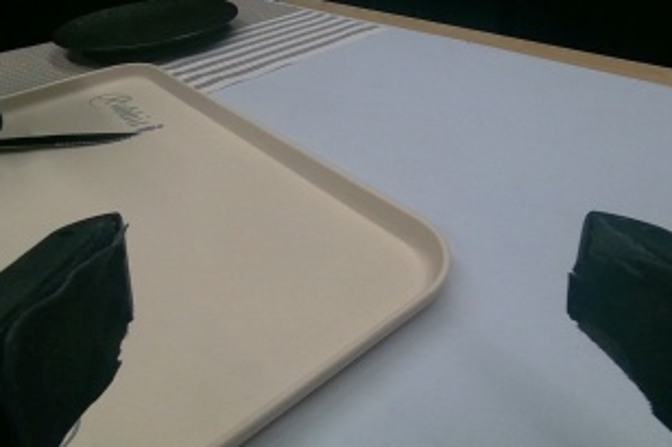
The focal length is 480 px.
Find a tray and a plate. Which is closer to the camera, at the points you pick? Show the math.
Tray: pixel (286, 264), depth ≈ 21.8 cm
Plate: pixel (138, 29), depth ≈ 55.8 cm
Comparison: 21.8 < 55.8
Closer to the camera: tray
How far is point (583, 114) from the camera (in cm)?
32.5
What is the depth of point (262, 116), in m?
0.356
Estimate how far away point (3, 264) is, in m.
0.233
